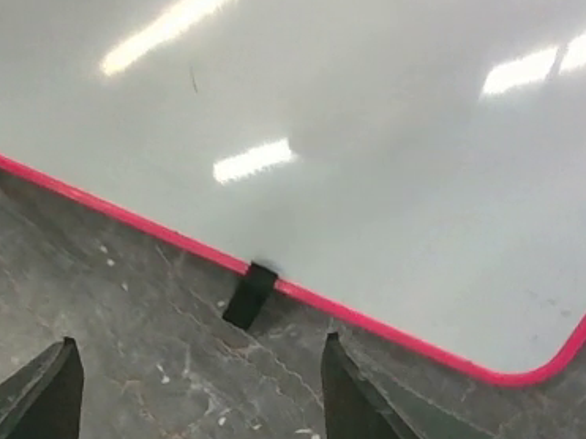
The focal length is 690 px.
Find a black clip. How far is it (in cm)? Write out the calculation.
Pixel: (256, 283)
Edge pixels: (234, 323), (266, 267)
Span in pixels = √((266 - 234)² + (323 - 267)²) = 64 px
True span ≈ 2.9 cm
Depth = focal length · true span / span in pixels = 690 · 2.9 / 64 = 31.3 cm
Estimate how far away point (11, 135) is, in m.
0.30
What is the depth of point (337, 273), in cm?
28.5
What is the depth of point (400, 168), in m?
0.26
